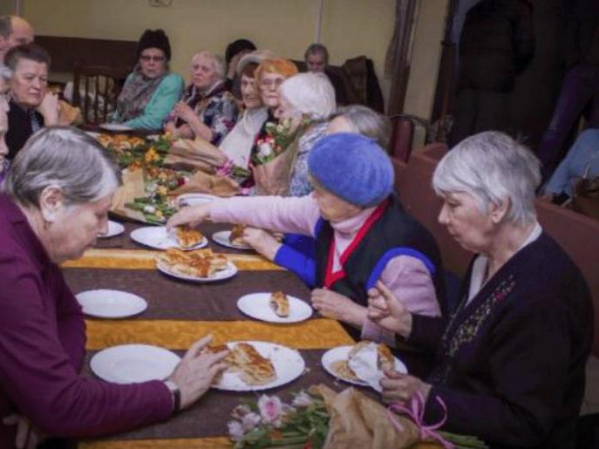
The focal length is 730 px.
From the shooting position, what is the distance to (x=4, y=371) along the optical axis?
1388 millimetres

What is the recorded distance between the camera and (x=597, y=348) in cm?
225

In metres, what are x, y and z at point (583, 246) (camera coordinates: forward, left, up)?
(2.31, -0.88, -0.07)

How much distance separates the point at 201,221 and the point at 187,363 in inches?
50.3

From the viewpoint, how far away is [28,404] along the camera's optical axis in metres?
1.41

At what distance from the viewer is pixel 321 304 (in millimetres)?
2234

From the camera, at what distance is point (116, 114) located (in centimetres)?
583

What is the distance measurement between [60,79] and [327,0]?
319 cm

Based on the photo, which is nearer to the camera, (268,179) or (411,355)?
(411,355)

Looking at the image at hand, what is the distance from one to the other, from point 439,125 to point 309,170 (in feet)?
19.4

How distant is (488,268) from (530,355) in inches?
14.7

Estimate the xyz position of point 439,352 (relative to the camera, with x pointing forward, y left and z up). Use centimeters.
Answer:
(207, -39, -36)

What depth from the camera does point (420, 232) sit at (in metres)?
2.39

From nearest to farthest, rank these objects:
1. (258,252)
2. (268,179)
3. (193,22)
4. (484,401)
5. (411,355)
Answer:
1. (484,401)
2. (411,355)
3. (258,252)
4. (268,179)
5. (193,22)

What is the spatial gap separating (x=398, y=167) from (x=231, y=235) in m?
1.14

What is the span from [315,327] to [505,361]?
59 centimetres

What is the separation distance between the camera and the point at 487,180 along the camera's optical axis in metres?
1.81

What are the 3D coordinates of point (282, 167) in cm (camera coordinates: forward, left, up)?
(334, 8, 26)

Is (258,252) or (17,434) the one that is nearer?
(17,434)

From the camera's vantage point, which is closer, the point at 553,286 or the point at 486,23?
the point at 553,286

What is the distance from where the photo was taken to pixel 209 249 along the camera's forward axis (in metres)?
2.60

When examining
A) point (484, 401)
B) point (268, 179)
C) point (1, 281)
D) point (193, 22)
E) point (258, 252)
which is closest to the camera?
point (1, 281)

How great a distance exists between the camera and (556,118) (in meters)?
7.15
